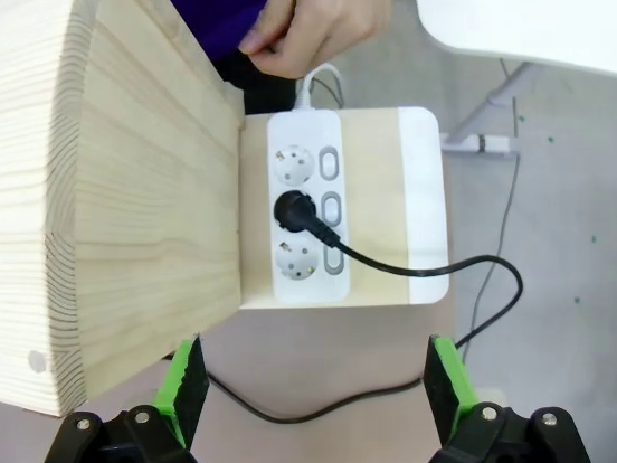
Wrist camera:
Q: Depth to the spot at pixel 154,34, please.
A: 19.1cm
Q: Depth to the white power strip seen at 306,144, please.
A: 36.5cm
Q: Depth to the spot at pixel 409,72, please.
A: 137.9cm
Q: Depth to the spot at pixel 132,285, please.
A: 17.5cm
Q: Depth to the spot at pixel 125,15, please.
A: 15.6cm
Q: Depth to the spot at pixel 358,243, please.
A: 39.2cm
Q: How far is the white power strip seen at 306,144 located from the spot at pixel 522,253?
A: 122.6cm
